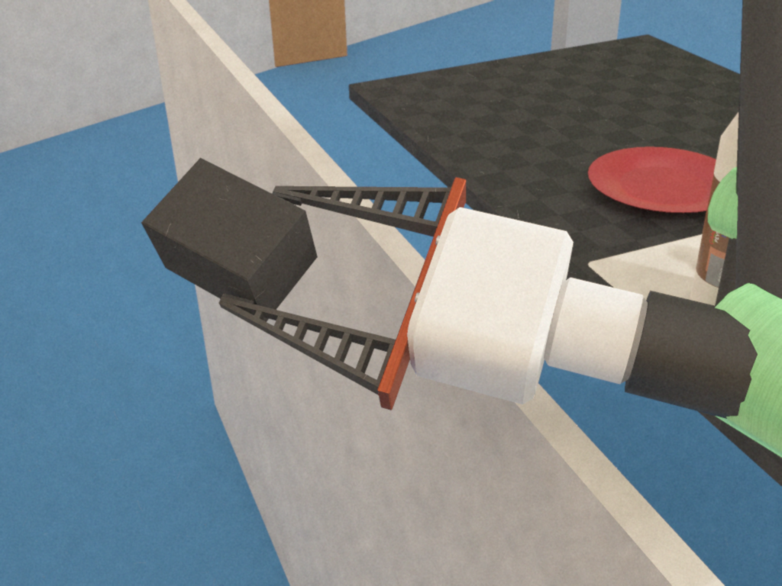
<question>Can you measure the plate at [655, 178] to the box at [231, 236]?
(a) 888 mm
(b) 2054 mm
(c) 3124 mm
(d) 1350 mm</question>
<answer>a</answer>
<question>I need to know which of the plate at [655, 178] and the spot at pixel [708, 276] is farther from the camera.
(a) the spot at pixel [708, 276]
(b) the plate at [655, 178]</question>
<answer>b</answer>
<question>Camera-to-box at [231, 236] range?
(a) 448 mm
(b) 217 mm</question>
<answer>a</answer>
